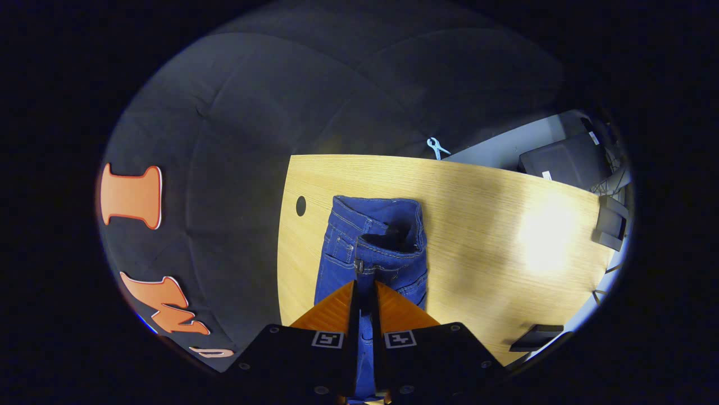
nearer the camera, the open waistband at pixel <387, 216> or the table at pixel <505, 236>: The table.
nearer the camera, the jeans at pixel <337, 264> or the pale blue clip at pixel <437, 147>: The jeans.
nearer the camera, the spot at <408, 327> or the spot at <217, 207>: The spot at <408, 327>.
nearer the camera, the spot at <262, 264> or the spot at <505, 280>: The spot at <505, 280>.
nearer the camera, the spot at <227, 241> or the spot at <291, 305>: The spot at <227, 241>.
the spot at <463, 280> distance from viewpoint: 179 millimeters.
